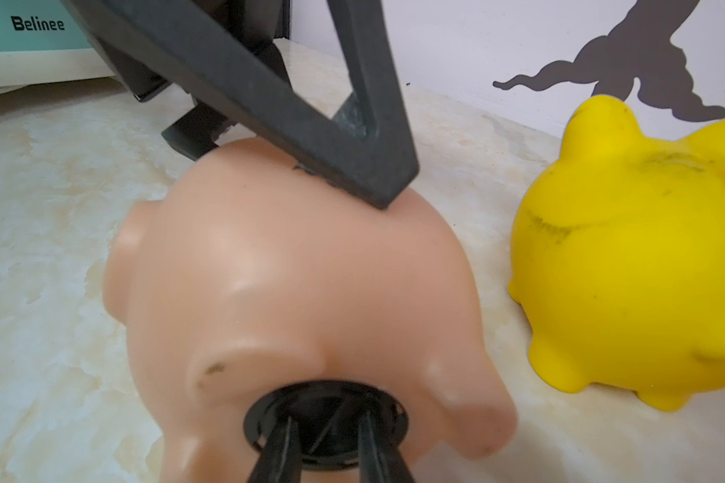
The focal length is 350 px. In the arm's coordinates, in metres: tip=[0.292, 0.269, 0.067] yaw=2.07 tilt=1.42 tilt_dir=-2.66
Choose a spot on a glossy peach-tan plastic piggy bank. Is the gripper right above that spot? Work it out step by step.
Glossy peach-tan plastic piggy bank: at (291, 285)
Spot straight below the gripper: (331, 439)
Error right in the image ≈ -0.012 m
Error up in the image ≈ 0.009 m
Image right, in the arm's axes = (cos(yaw), sin(yaw)) = (cos(2.07), sin(2.07)) = (-0.479, 0.878)
Image up, in the arm's axes = (-sin(yaw), cos(yaw)) = (-0.878, -0.479)
Move = error right × image right + error up × image up = -0.012 × (-0.479, 0.878) + 0.009 × (-0.878, -0.479) = (-0.002, -0.015) m
Target = tip + move = (0.292, 0.269) + (-0.002, -0.015) = (0.290, 0.254) m
Distance to move = √((-0.002)² + (-0.015)²) = 0.015 m
Lined up (within 0.02 m)? 0.015 < 0.02, so yes
